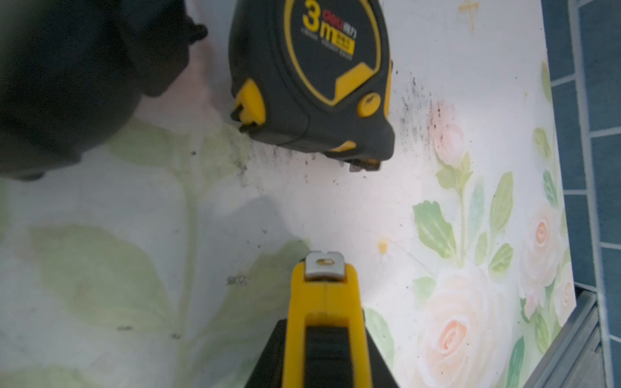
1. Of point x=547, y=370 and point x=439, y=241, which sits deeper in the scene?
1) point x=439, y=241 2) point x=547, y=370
2
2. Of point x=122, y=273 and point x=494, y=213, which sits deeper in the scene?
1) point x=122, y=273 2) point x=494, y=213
2
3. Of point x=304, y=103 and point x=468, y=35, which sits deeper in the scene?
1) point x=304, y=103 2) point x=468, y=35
2
